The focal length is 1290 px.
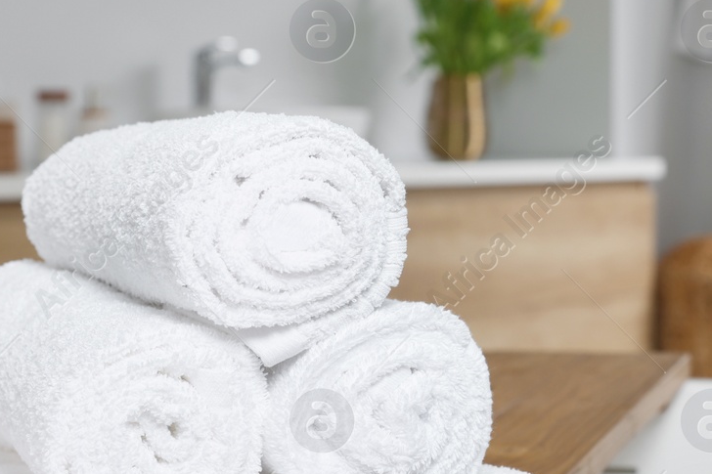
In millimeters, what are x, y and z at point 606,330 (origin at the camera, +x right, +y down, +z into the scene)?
(522, 197, 2656)

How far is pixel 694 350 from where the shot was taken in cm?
285

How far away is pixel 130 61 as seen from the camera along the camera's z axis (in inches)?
95.8

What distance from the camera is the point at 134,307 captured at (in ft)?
2.08

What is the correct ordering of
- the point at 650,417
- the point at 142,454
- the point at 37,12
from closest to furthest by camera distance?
the point at 142,454 → the point at 650,417 → the point at 37,12

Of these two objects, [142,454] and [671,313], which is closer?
[142,454]

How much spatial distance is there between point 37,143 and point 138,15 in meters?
0.34

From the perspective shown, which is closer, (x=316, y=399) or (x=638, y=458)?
(x=316, y=399)

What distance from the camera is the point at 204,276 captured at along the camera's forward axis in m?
0.59

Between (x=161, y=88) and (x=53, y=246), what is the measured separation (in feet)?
5.80

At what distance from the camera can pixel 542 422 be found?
940mm

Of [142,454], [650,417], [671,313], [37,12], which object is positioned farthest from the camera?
[671,313]

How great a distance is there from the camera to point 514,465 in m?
0.79

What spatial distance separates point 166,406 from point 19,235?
3.99ft

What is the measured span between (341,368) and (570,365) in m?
0.65

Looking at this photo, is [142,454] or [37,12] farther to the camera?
[37,12]

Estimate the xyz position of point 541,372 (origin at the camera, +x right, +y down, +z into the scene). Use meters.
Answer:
(0.17, 0.12, 1.17)

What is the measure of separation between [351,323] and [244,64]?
1699 millimetres

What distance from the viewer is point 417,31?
9.31ft

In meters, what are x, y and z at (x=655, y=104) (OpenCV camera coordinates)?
(0.76, -0.34, 3.23)

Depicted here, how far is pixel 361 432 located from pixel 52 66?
1828mm

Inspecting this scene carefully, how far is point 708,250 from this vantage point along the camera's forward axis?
9.48 feet

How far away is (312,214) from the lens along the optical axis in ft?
1.98
